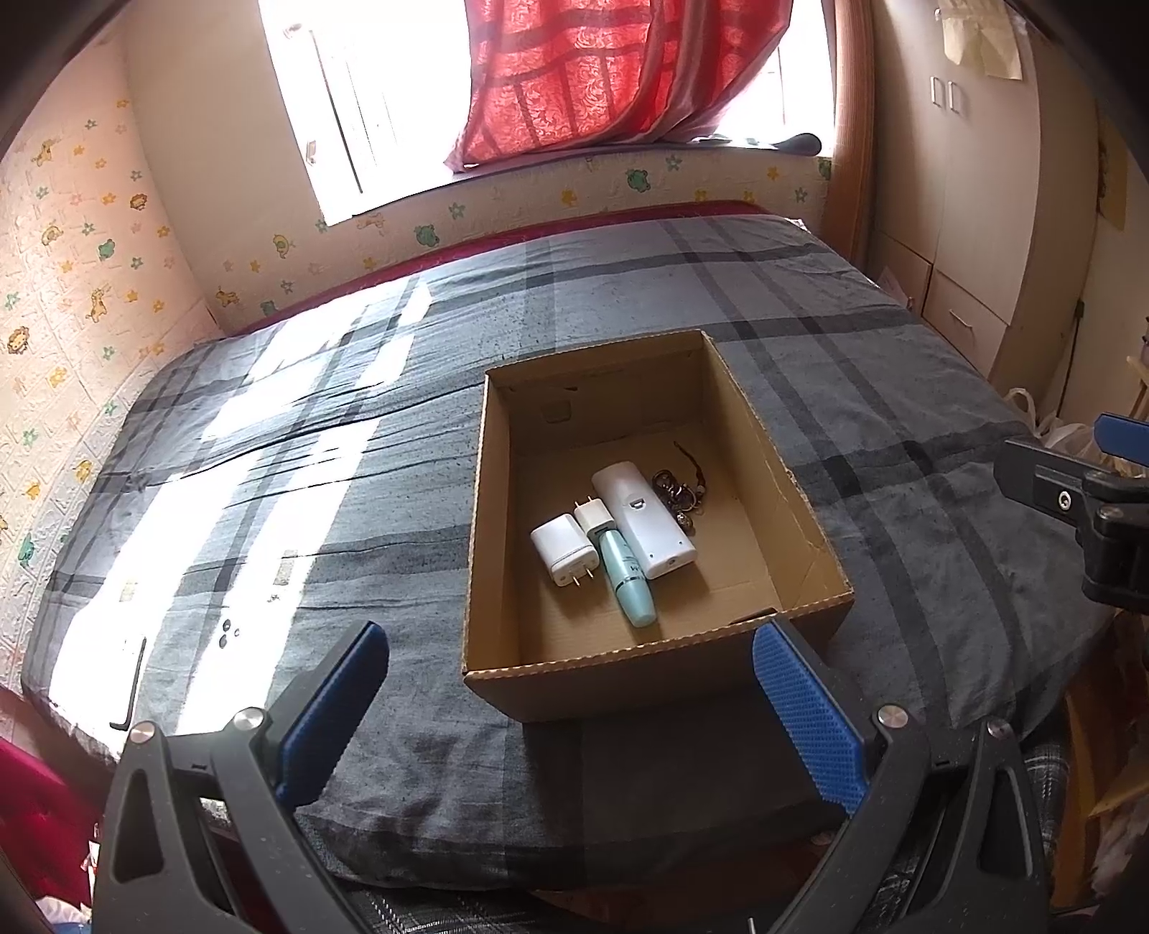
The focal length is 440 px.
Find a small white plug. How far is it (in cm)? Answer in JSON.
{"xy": [564, 546], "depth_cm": 36.3}
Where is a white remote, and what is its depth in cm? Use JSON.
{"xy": [648, 526], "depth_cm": 36.4}
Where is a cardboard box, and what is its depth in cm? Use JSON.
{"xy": [544, 650], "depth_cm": 33.6}
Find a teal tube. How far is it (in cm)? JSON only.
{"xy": [632, 591], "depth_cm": 32.9}
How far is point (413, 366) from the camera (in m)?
0.686
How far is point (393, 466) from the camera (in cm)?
52.4
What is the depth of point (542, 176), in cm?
110.3
